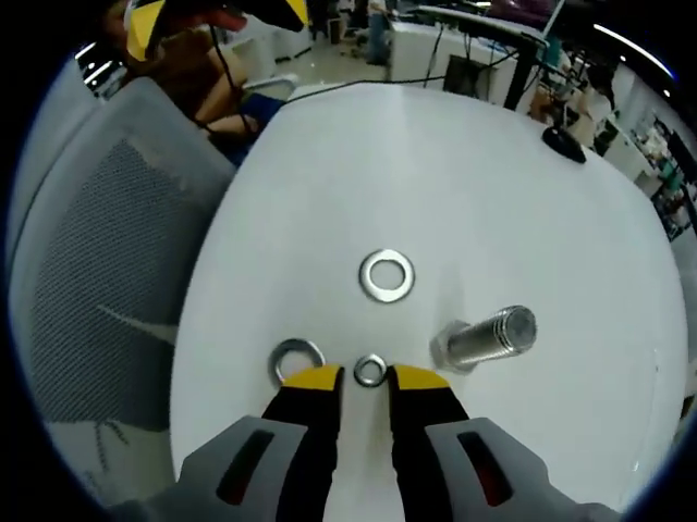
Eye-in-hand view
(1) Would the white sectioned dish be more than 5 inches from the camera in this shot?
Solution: I can't answer that: there isn't a white sectioned dish in the photo.
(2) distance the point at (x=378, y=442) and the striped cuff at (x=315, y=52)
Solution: I don't see any striped cuff in this image.
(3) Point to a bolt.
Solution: (x=490, y=338)
